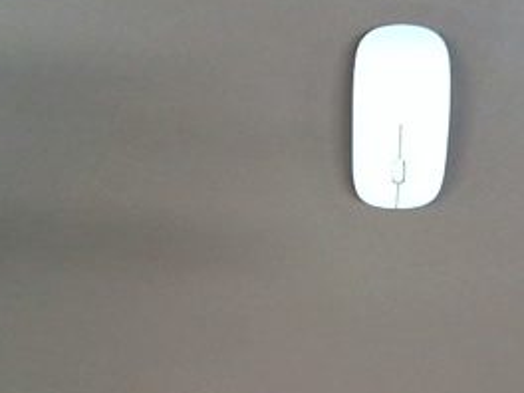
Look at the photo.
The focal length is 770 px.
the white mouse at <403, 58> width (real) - 0.058 m
